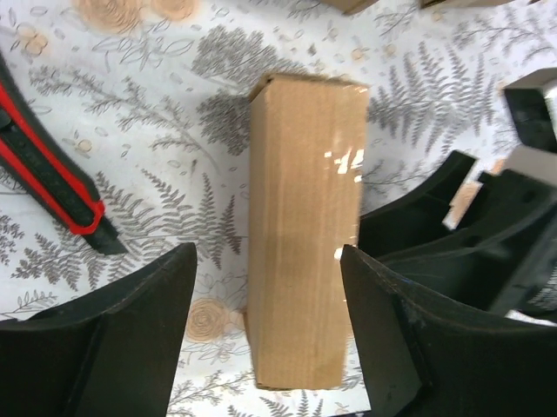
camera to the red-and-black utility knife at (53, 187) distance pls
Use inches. Approximately 8.3 in.
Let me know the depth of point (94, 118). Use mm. Approximately 224 mm.
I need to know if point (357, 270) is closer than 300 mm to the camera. Yes.
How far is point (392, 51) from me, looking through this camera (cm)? Approximately 29.0 cm.
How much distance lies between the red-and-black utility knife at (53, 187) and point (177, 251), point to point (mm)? Approximately 133 mm.
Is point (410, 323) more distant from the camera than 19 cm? No.
